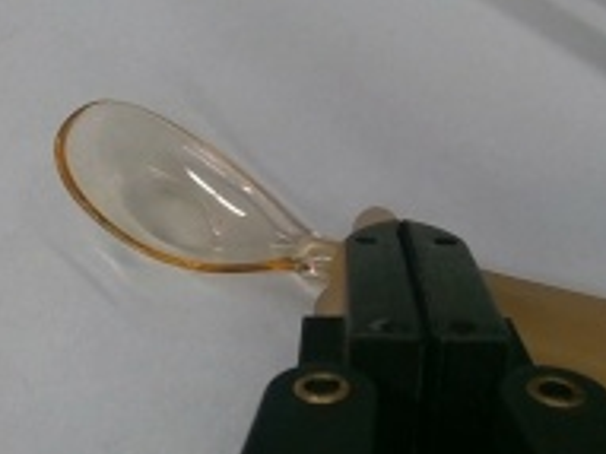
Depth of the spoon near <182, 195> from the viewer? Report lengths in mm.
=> 128mm
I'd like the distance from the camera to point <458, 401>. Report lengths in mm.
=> 73mm
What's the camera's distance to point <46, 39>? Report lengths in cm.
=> 14.4cm
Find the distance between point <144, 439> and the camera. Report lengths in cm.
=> 11.0cm
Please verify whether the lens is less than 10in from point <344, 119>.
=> yes
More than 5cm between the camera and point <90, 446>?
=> yes
